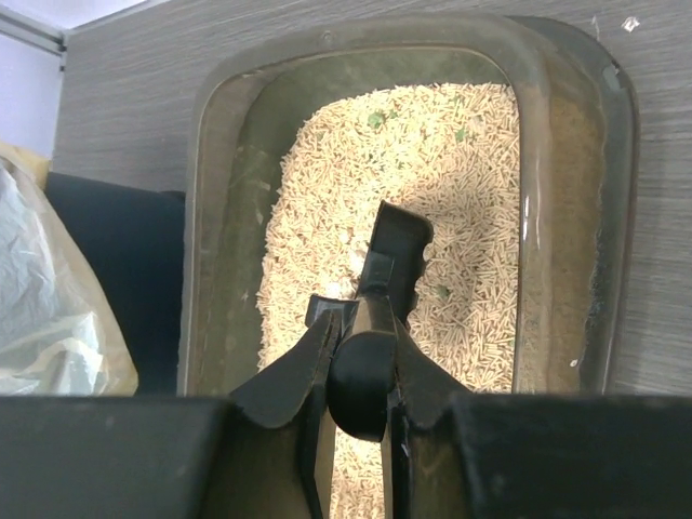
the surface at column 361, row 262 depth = 32.1 centimeters.
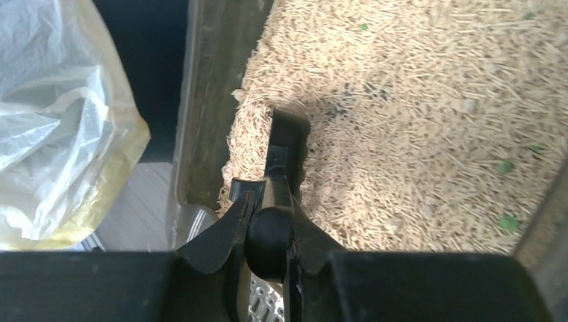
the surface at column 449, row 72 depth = 18.4 centimeters.
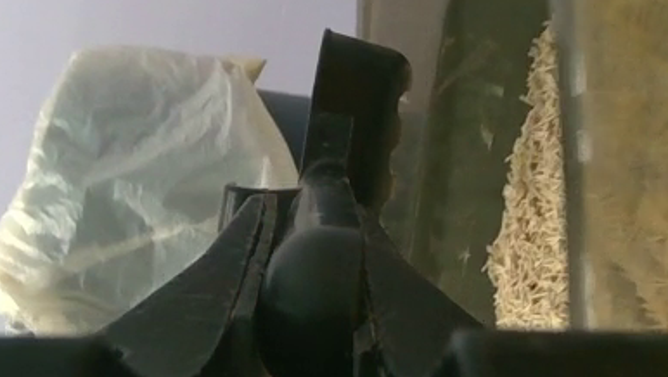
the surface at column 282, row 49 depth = 91.5 centimeters.
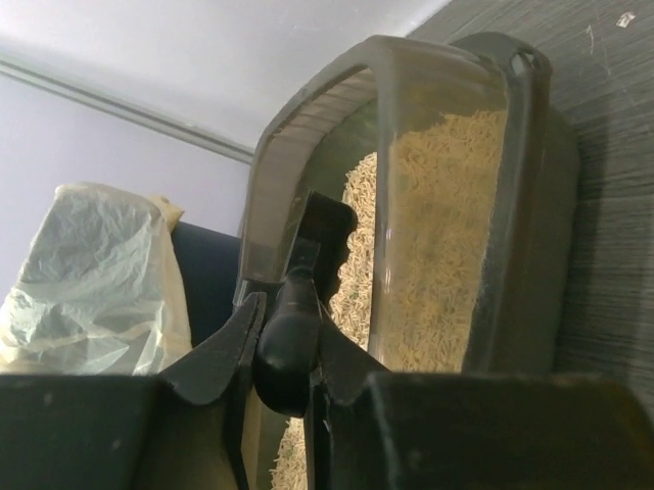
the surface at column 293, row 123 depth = 31.5 centimeters.
